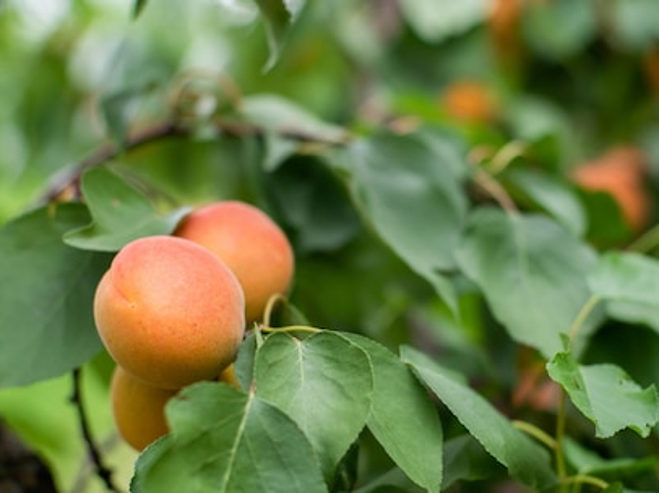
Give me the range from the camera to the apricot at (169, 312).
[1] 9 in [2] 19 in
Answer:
[2]
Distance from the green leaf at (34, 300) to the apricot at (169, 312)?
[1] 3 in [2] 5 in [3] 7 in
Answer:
[1]
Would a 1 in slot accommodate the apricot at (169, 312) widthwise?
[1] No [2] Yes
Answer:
[1]
